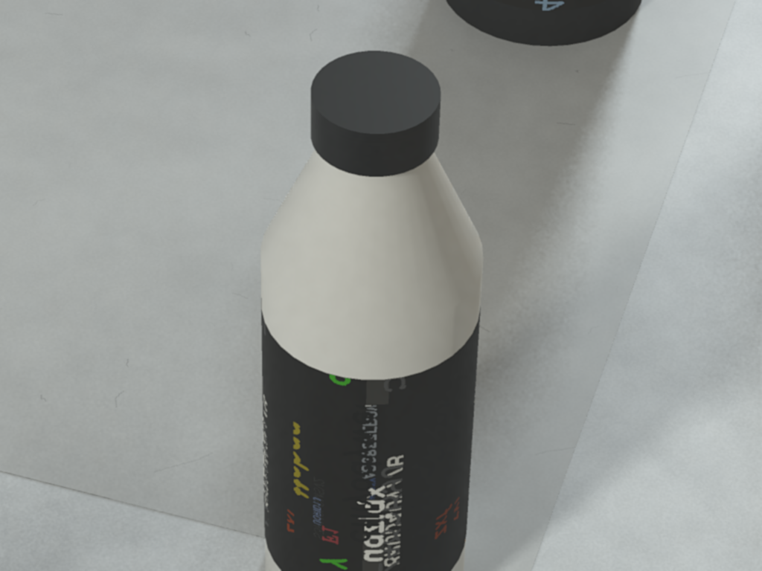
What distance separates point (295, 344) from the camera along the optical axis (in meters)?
0.659

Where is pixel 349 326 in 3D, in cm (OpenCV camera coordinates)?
(-0.7, 1.0, 64.6)

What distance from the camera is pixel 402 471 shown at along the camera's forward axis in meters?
0.681

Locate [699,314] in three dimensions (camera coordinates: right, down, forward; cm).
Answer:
(9.5, 0.9, 81.9)

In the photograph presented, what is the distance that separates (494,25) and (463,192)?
0.259 ft

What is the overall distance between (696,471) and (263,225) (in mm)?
160

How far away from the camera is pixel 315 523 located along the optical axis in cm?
69.8

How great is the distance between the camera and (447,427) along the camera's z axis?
681 mm

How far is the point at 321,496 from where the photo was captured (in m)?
0.690

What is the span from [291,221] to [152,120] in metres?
0.237

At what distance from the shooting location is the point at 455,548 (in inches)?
28.36

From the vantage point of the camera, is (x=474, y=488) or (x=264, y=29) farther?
(x=264, y=29)

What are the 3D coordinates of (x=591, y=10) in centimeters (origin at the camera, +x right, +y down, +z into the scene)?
(6.9, -9.1, 90.3)

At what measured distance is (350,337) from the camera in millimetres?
648

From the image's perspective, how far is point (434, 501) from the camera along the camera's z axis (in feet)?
2.285

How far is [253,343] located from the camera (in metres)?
0.806

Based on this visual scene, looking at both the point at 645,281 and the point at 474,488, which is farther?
the point at 645,281

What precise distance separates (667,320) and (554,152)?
81 millimetres

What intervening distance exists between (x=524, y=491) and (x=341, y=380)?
12.3 cm

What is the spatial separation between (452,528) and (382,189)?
0.118m

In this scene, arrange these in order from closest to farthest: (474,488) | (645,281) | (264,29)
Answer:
(474,488) < (645,281) < (264,29)

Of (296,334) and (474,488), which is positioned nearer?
(296,334)

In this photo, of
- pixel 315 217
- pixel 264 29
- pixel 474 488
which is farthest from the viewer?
pixel 264 29
